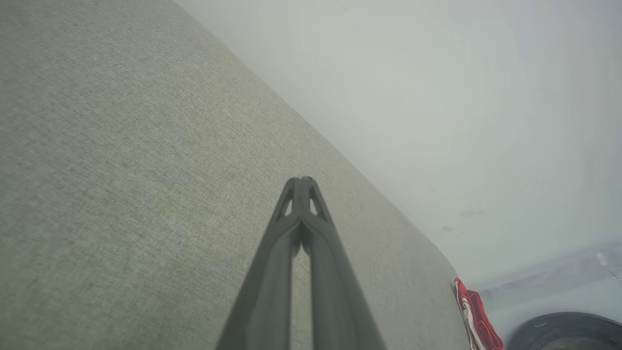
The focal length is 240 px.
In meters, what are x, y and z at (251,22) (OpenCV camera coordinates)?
(-0.136, -0.334, 0.541)

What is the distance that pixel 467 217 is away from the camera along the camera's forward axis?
82.3 cm

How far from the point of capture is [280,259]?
0.067 m

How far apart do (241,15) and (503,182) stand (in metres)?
0.872

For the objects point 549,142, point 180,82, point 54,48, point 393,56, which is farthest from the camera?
point 549,142

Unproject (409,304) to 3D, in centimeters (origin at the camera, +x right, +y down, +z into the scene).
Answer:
(14.3, 19.7, 33.7)

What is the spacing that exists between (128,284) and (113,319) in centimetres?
1.9

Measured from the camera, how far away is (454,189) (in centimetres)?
76.0

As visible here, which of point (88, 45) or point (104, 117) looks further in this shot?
point (88, 45)

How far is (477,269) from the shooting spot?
0.985 m

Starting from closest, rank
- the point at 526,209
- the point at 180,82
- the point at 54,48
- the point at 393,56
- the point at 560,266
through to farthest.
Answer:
the point at 54,48 < the point at 180,82 < the point at 393,56 < the point at 526,209 < the point at 560,266

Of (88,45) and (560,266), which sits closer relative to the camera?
(88,45)

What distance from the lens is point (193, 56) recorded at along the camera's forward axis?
0.994 feet

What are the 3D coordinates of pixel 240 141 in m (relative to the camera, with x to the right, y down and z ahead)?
(-0.080, -0.030, 0.271)

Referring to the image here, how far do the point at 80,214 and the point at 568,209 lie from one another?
3.888 ft

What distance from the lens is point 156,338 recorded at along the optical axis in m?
0.139

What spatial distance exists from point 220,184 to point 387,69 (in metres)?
0.508

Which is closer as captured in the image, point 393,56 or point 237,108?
point 237,108

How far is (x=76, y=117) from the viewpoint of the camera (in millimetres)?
164

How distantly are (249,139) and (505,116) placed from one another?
0.670 m

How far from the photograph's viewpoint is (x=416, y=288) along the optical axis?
0.375m

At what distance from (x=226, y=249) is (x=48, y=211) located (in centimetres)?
11.4

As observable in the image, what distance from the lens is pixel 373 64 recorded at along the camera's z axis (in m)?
0.568
